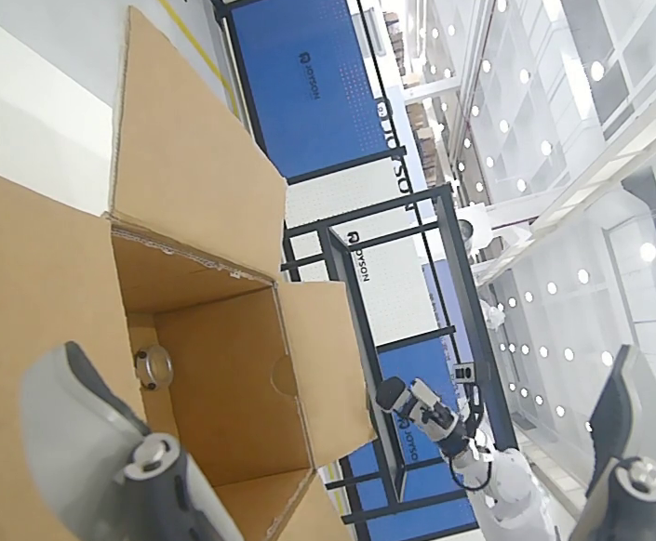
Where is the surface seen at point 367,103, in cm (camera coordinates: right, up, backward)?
(31.0, 129.4, -364.1)

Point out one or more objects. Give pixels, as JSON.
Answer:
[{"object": "ring", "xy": [155, 367]}]

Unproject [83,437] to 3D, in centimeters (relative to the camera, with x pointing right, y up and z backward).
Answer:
(-4.5, -3.1, -8.5)

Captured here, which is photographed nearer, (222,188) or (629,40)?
(222,188)

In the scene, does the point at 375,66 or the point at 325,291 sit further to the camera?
the point at 375,66

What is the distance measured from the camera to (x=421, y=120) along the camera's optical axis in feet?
19.53

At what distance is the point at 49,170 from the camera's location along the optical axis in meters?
0.48

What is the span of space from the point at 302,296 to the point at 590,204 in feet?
19.39

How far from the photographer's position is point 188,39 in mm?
3071

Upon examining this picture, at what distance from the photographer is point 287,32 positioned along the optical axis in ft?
12.60

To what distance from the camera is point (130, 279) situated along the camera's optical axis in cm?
37.8

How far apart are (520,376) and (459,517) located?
3.65 meters

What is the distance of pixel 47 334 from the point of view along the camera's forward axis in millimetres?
187

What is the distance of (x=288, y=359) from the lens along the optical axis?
53.1 centimetres

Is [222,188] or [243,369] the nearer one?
[222,188]

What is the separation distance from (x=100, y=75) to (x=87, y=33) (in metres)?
0.16

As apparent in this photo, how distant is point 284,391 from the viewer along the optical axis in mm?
526

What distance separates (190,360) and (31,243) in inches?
14.91
